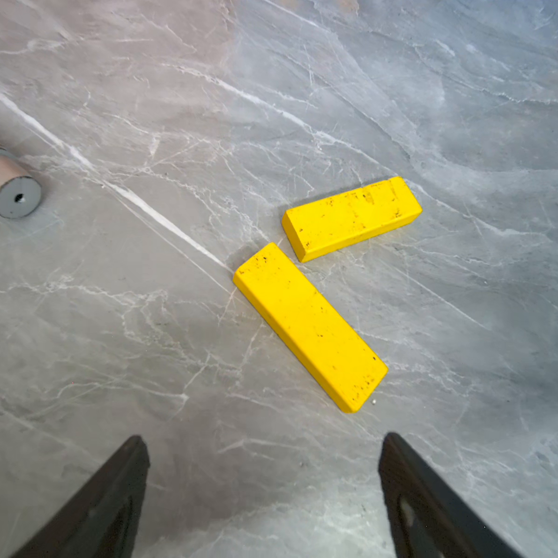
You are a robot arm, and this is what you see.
Operator: teleop here, will the bright yellow rectangular block at column 336, row 222 fit between the pads at 2.8 in open? True or false?
Robot: True
Operator: what is distance of the bright yellow rectangular block at column 336, row 222 to the camera
I need it in inches. Roughly is fine.
Robot: ~8 in
